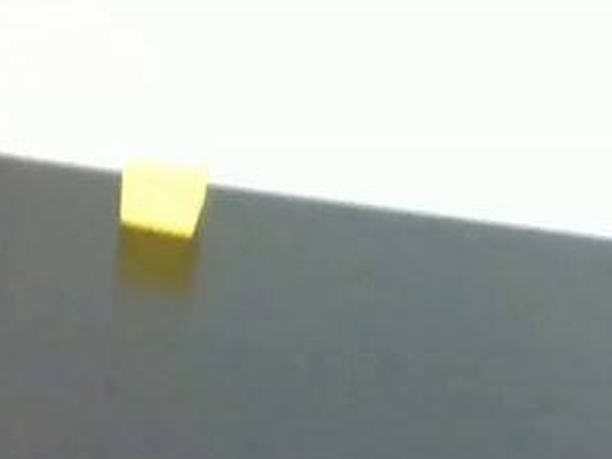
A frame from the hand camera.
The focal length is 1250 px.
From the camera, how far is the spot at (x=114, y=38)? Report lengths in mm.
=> 668 mm
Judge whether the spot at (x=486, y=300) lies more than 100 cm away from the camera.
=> no
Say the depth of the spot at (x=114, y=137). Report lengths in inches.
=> 27.4 in
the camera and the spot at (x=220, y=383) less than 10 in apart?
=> no
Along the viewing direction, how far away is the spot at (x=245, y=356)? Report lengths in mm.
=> 552 mm
